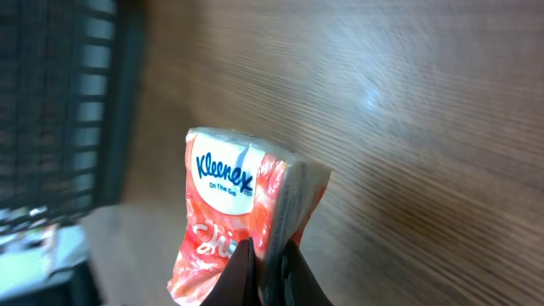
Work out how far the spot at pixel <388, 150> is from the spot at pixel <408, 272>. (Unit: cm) 6.1 centimeters.
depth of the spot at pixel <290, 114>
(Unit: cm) 19.3 centimeters.
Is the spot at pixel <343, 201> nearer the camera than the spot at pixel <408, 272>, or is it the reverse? The spot at pixel <408, 272>.
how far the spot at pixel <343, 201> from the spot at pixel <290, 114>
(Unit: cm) 7.0 centimeters.
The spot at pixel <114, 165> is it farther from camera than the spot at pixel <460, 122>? Yep.
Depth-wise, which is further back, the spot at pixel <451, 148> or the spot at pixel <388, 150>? The spot at pixel <388, 150>.
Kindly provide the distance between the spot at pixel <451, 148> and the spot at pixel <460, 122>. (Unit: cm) 1.2 centimeters.
